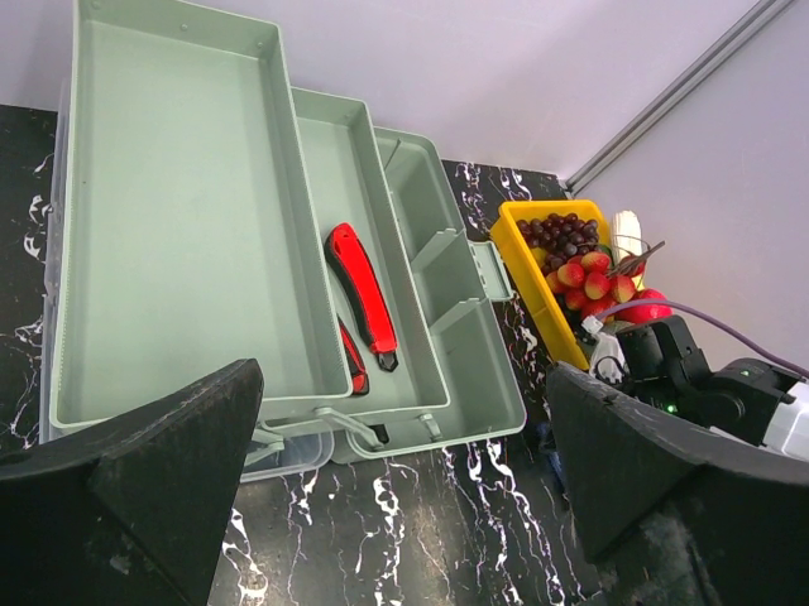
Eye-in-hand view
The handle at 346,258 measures 3.2 centimetres across.
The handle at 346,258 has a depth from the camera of 49.4 centimetres.
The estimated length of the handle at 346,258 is 15.2 centimetres.
